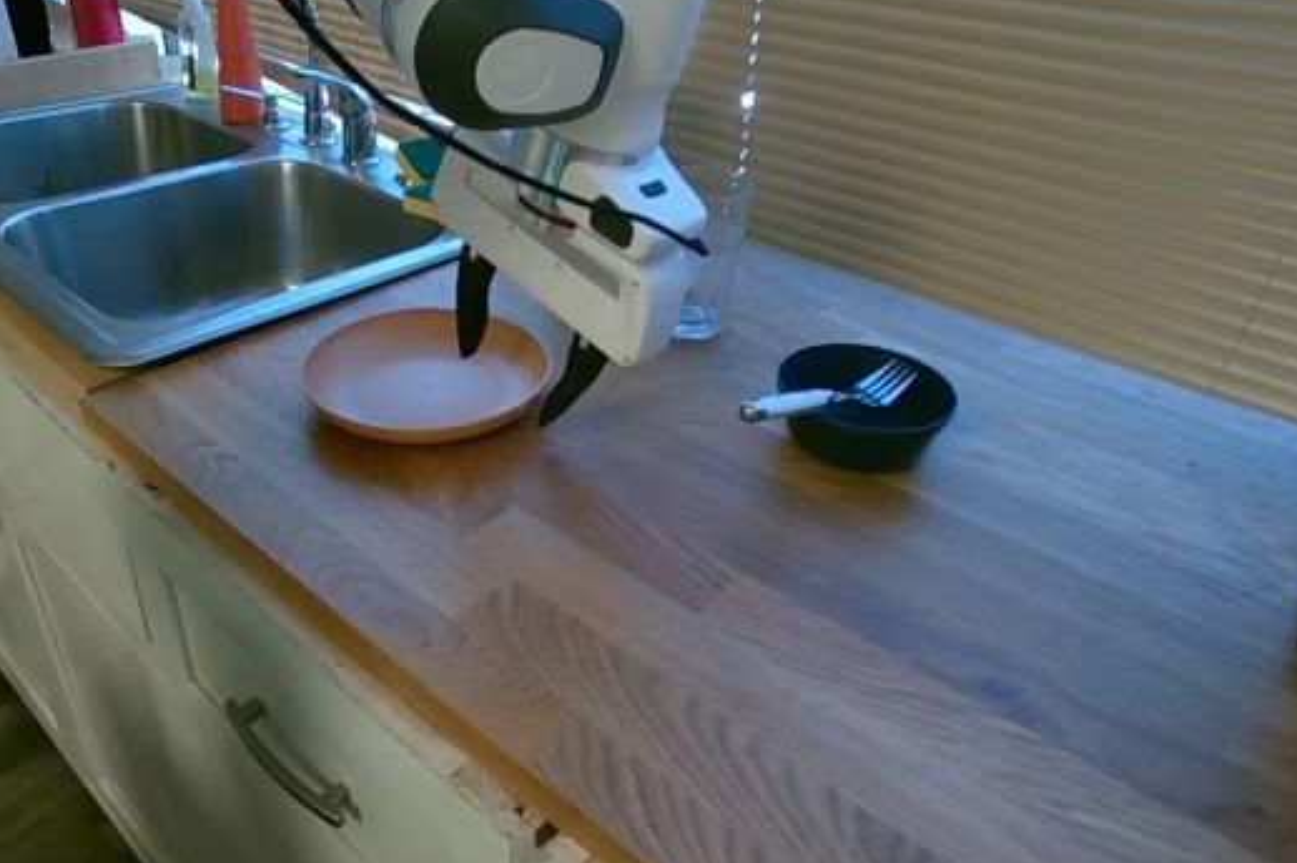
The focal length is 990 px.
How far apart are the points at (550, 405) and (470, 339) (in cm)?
8.5
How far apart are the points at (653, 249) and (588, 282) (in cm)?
6.5
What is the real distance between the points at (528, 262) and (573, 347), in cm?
6.3
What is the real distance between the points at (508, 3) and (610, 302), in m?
0.200
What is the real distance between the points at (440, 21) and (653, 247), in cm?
17.1
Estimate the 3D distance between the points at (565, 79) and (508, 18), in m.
0.047
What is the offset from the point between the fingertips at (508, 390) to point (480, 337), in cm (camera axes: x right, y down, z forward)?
-2.1, -3.9, 0.6
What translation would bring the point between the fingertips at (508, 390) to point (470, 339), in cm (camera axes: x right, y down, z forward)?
-2.8, -3.7, -0.2
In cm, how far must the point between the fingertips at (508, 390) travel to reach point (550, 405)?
5.4
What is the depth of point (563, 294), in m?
0.631
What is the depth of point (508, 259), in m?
0.656
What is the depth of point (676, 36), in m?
0.523
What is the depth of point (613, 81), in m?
0.520
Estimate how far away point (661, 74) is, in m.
0.535
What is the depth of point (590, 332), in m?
0.626
